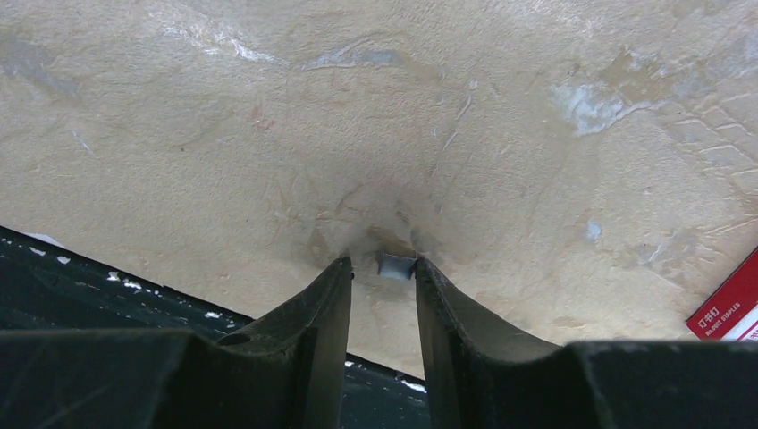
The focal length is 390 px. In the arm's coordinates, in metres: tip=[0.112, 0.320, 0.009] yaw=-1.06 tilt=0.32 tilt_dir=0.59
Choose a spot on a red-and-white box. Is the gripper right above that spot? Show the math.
Red-and-white box: pixel (725, 319)
Going straight down, the gripper lands at: (381, 278)
Error right in the image ~ 0.135 m
Error up in the image ~ -0.013 m
Image right, in the arm's axes = (cos(yaw), sin(yaw)) = (cos(-1.06), sin(-1.06)) = (0.489, -0.872)
Image up, in the arm's axes = (-sin(yaw), cos(yaw)) = (0.872, 0.489)
Move = error right * image right + error up * image up = 0.135 * (0.489, -0.872) + (-0.013) * (0.872, 0.489) = (0.055, -0.124) m
New position = tip + move = (0.112, 0.320) + (0.055, -0.124) = (0.167, 0.196) m
Distance to move = sqrt(0.055**2 + (-0.124)**2) = 0.136 m
Lined up (within 0.02 m)? 0.136 >= 0.02, so no
